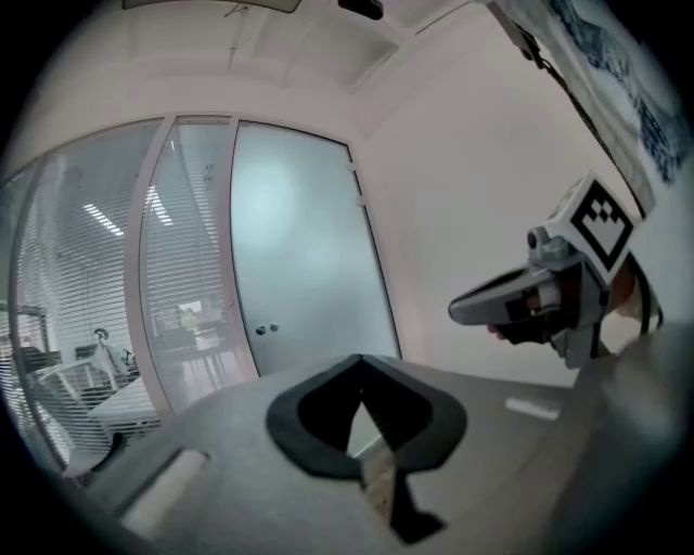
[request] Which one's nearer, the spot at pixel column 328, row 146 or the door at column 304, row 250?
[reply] door at column 304, row 250
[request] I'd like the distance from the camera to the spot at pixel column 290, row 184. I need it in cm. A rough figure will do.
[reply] 79
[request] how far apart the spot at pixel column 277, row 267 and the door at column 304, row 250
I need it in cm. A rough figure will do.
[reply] 16
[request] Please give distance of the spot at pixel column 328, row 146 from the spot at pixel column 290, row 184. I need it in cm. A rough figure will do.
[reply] 51
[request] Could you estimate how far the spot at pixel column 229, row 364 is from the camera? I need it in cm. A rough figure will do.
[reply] 49
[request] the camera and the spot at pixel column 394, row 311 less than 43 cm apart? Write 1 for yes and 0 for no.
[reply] 0
